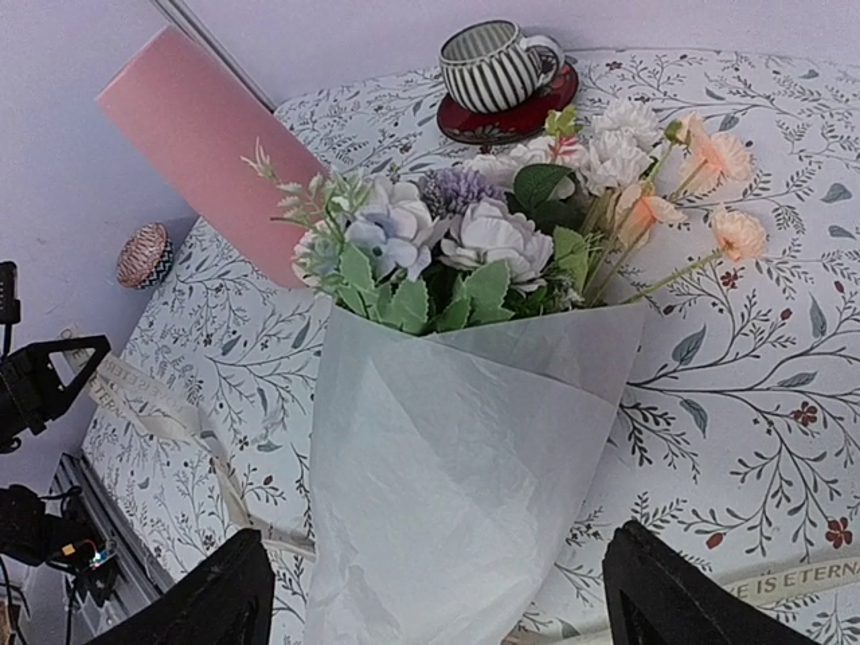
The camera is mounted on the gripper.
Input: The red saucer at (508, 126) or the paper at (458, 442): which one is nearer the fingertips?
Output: paper
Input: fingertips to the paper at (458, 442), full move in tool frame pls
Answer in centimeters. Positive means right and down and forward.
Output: [1.2, 6.0, 11.0]
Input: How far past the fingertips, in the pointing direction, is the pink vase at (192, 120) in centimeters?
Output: 26.5
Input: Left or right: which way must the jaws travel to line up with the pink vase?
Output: left
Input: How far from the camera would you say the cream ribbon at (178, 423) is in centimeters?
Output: 41.4
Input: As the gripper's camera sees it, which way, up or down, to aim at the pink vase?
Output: up
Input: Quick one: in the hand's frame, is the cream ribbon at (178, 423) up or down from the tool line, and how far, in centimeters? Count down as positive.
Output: 18.6
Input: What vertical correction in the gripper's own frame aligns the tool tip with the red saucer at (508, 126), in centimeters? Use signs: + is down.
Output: -8.0
